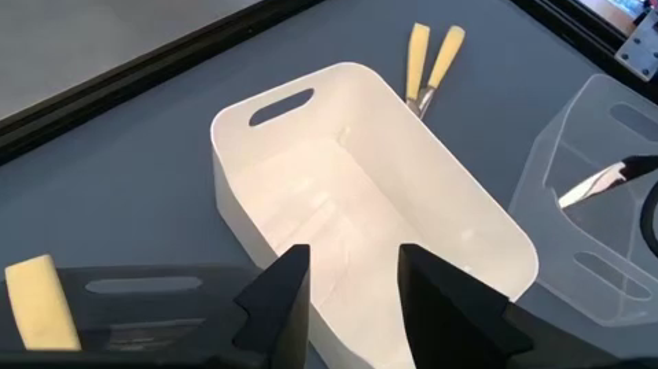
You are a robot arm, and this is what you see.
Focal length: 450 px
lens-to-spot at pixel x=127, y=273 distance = 23 cm
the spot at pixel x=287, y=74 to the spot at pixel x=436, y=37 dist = 20 cm
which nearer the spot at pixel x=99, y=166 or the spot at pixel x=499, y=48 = the spot at pixel x=99, y=166
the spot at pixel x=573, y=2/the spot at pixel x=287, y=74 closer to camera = the spot at pixel x=287, y=74
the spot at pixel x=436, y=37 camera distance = 51 cm
